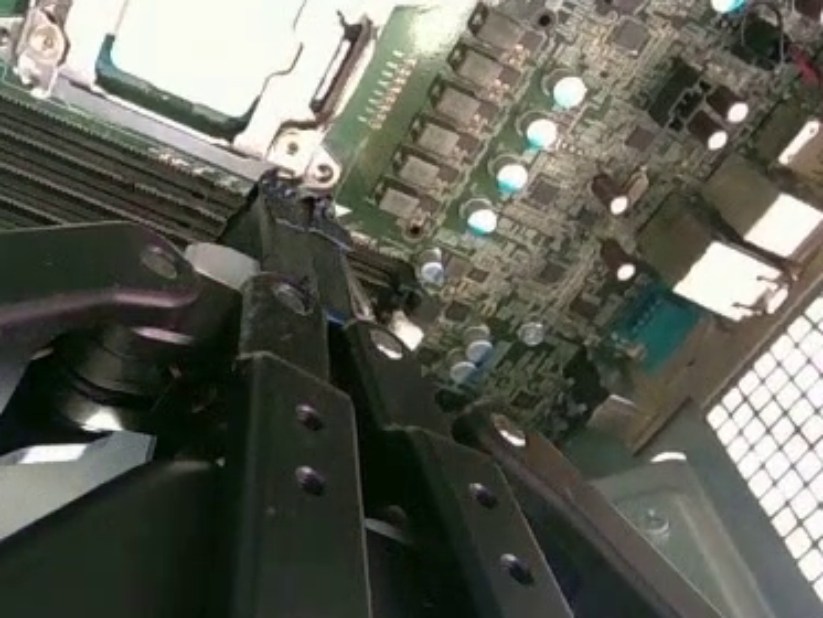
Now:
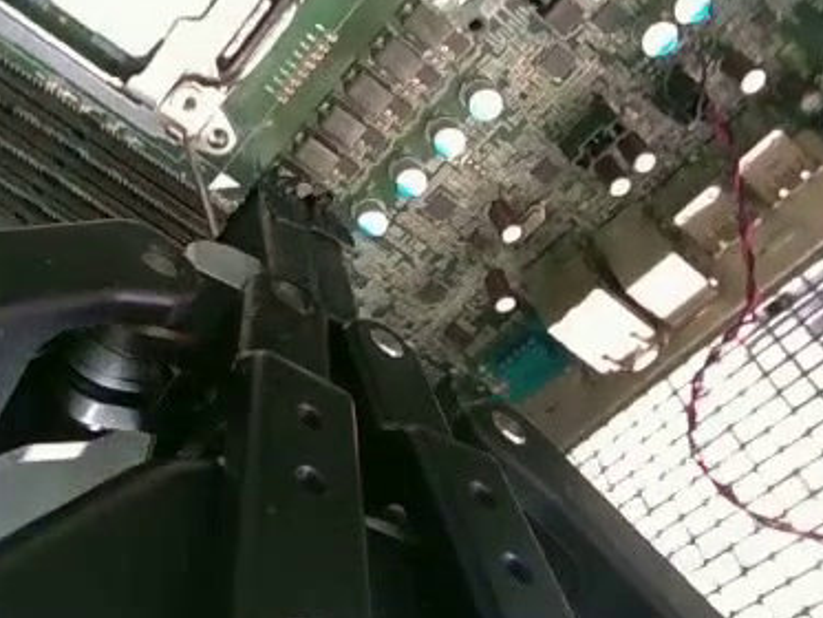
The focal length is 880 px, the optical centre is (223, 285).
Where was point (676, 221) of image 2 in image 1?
[781, 161]
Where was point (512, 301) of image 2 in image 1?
[632, 267]
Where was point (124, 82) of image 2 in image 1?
[230, 141]
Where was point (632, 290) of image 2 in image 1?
[749, 235]
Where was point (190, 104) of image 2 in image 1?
[293, 148]
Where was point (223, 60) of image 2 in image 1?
[316, 103]
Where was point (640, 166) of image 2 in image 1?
[734, 116]
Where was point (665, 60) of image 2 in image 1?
[738, 12]
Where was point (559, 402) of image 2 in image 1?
[698, 355]
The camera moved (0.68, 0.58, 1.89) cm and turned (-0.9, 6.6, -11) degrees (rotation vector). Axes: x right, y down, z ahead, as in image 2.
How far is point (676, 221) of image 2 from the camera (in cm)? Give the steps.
In image 1: (781, 161)
Lens distortion: too large to triangulate
Depth ≈ 21.4 cm
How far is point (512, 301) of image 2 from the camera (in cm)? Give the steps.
In image 1: (632, 267)
Lens distortion: small
Corrected for the turn = (632, 267) rotated by (0.9, -6.6, 11) degrees = (512, 320)
Parallax in y = 320 - 301 = 19 px
Pixels from centre = 320 - 285 = 35 px
Depth = (focal length * move down - pixels from centre * move ahead) / parallax = (880 * 0.58 - 35 * 1.89) / 19 = (510.4 - 66.15) / 19 = 444.25 / 19 = 23.4 cm
